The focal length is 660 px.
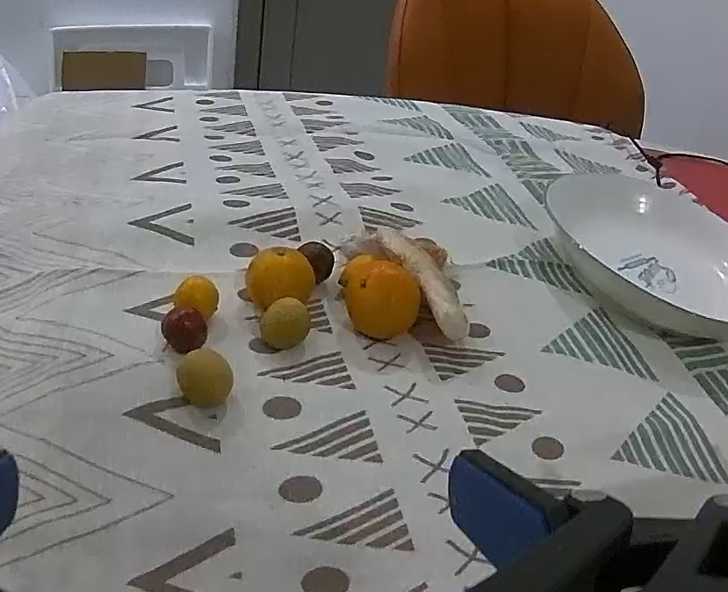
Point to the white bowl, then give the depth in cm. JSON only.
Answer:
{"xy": [674, 277], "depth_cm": 47.7}

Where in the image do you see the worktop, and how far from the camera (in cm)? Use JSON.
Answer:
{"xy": [68, 329], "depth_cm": 31.9}

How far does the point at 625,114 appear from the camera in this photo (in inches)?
39.47

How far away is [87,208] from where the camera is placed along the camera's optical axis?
1.373 feet

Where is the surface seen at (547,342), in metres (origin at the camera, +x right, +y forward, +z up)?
(0.112, 0.385, -0.028)

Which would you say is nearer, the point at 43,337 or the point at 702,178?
the point at 43,337

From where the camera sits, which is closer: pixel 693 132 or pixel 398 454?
pixel 398 454

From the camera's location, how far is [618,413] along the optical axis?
342mm

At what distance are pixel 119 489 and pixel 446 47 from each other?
828mm

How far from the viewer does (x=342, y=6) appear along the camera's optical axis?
1760 millimetres

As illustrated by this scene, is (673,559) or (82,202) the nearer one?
(673,559)

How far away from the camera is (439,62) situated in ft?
2.951

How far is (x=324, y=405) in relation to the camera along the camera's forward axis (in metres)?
0.310

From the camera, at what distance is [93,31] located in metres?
1.598

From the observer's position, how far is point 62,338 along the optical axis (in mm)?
311

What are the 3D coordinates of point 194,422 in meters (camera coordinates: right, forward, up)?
(-0.076, 0.286, -0.058)

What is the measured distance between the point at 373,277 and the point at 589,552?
27.3 cm

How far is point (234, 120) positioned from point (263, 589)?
0.471 meters

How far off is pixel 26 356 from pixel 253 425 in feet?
0.400
